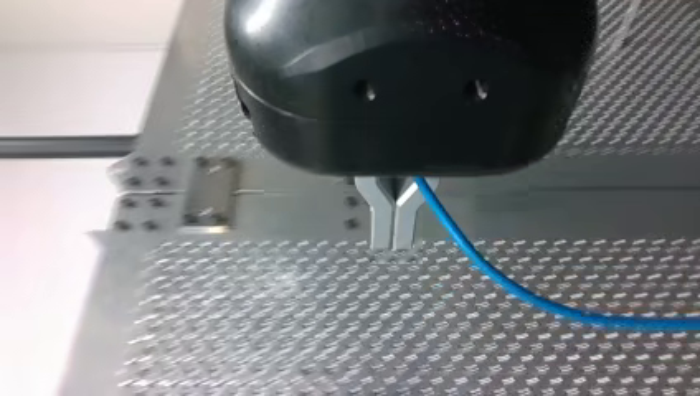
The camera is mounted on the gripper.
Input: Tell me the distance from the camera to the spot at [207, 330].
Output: 0.458 m
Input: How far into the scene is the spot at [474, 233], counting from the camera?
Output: 0.514 m
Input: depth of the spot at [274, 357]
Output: 0.441 m
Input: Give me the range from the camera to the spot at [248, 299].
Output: 0.476 m
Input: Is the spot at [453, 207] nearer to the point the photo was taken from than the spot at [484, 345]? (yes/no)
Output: no
